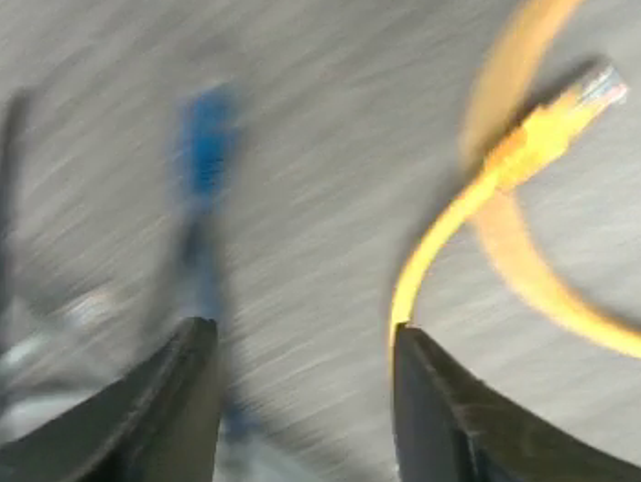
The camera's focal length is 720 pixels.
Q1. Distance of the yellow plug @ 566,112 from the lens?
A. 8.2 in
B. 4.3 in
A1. A. 8.2 in

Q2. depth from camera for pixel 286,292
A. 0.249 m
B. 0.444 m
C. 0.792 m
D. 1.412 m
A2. A. 0.249 m

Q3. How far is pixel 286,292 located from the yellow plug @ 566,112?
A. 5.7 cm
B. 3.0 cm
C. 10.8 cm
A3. C. 10.8 cm

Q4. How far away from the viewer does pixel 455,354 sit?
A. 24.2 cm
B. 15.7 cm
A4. A. 24.2 cm

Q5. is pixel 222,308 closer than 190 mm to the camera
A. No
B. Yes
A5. A. No

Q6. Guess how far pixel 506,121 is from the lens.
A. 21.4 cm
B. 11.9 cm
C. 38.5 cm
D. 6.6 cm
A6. A. 21.4 cm

